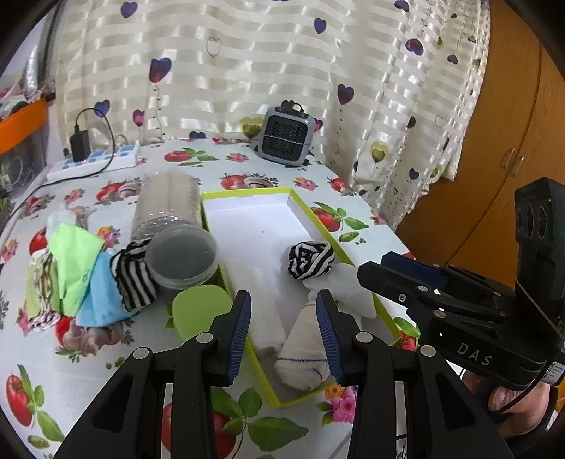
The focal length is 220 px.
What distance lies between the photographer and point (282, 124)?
0.44 m

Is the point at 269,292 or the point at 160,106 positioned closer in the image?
the point at 269,292

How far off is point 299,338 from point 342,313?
0.297 feet

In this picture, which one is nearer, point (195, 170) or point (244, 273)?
point (244, 273)

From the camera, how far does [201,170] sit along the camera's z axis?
1.338 feet

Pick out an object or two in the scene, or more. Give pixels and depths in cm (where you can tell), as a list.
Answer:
- clear jar [170,219]
- power strip [95,162]
- rolled white towel [263,311]: 19.0 cm
- green lid [201,307]: 14.9 cm
- shallow box [320,226]: 30.6 cm
- small grey fan heater [288,136]: 45.4 cm

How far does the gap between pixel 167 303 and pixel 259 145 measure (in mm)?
414

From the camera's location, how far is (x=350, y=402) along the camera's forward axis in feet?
0.54

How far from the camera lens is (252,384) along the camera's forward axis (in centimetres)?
16.5

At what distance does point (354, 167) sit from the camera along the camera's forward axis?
609mm

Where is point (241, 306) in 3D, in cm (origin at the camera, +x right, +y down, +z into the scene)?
(-2.0, 3.3, 10.3)

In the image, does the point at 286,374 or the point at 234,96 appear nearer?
the point at 286,374

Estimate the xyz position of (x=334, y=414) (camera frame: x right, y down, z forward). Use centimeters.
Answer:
(5.0, 16.7, 15.4)

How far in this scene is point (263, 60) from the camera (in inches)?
16.23

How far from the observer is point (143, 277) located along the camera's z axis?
160mm

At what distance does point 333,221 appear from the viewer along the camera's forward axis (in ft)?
1.24

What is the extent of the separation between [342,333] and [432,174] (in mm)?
966

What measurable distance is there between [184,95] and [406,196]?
0.91 meters
